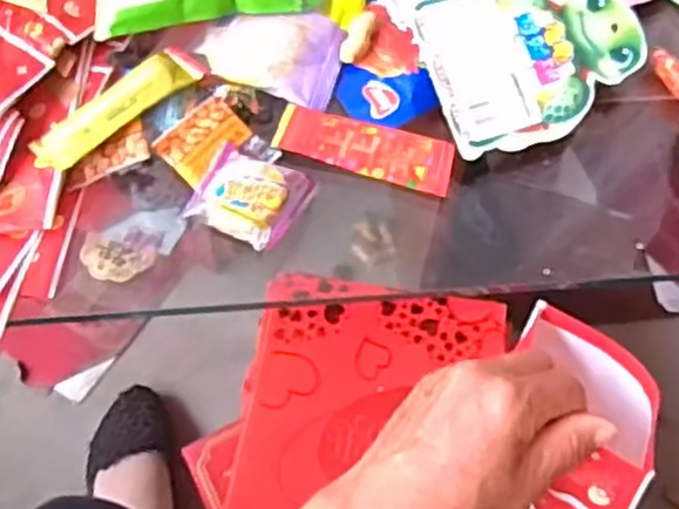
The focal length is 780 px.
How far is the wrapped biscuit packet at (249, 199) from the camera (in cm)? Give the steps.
Opposite edges: (207, 174), (297, 217)
True size ≈ 5.5 cm
Size in pixels = √((297 − 207)² + (217 − 174)²) = 100 px
Depth = focal length × true size ÷ size in pixels = 780 × 5.5 ÷ 100 = 42.9 cm
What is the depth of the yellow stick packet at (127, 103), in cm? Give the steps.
Opposite edges: (34, 164), (189, 57)
True size ≈ 11.3 cm
Size in pixels = √((189 − 34)² + (164 − 57)²) = 188 px
Depth = focal length × true size ÷ size in pixels = 780 × 11.3 ÷ 188 = 46.9 cm
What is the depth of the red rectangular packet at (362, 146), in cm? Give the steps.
Opposite edges: (277, 126), (451, 172)
True size ≈ 10.8 cm
Size in pixels = √((451 − 277)² + (172 − 126)²) = 180 px
Depth = focal length × true size ÷ size in pixels = 780 × 10.8 ÷ 180 = 46.8 cm
